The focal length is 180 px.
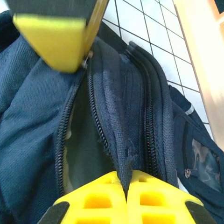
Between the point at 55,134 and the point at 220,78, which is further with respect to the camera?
the point at 220,78

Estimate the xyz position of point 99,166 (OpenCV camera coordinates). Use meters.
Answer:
(-0.007, 0.031, 0.107)

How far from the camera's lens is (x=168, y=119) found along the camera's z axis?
0.345ft

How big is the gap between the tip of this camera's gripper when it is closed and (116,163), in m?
0.020

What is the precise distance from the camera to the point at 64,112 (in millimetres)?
103

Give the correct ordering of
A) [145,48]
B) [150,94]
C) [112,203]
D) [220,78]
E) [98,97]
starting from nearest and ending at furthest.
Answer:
[112,203] < [98,97] < [150,94] < [145,48] < [220,78]

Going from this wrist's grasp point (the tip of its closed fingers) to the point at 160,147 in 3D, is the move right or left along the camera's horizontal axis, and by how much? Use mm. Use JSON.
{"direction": "right", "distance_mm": 19}

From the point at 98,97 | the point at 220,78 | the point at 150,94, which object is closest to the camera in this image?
the point at 98,97

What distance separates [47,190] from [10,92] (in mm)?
58

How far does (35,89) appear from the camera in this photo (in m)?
0.107

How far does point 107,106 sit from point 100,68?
0.028 metres

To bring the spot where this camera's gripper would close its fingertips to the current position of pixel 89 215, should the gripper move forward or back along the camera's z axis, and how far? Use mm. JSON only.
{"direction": "back", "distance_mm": 34}

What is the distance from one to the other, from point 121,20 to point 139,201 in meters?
0.423

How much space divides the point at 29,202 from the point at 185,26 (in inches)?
28.50

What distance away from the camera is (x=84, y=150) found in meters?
0.107

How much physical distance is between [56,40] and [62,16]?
1.3cm

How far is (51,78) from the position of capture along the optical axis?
0.112 metres

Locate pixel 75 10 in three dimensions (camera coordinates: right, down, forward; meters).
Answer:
(-0.017, -0.047, 0.086)

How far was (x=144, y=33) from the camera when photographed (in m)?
0.461

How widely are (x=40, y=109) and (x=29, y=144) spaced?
0.019 meters

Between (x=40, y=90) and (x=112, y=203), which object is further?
(x=40, y=90)

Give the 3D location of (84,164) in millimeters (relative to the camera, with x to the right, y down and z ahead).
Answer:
(-16, 30, 107)

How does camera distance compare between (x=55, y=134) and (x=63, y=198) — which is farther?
(x=55, y=134)

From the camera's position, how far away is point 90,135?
107mm

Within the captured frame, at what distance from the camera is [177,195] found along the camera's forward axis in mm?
65

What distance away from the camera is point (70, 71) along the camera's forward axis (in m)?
0.118

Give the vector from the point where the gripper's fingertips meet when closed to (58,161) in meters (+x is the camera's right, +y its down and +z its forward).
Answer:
(-0.035, -0.009, 0.008)
